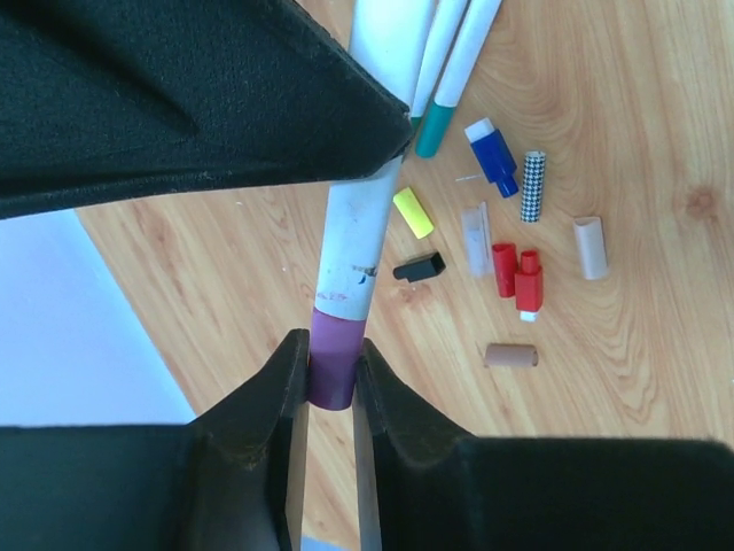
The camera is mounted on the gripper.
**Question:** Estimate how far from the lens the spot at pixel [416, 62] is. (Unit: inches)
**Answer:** 3.4 in, roughly.

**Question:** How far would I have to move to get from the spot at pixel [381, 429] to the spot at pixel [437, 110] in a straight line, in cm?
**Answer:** Roughly 21.6 cm.

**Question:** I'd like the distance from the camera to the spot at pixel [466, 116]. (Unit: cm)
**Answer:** It's 26.3 cm away.

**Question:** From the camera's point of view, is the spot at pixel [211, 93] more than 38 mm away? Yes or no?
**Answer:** yes

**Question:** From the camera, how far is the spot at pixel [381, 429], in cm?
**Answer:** 7.7 cm.

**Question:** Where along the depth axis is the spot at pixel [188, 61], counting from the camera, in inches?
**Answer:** 2.7 in or so.

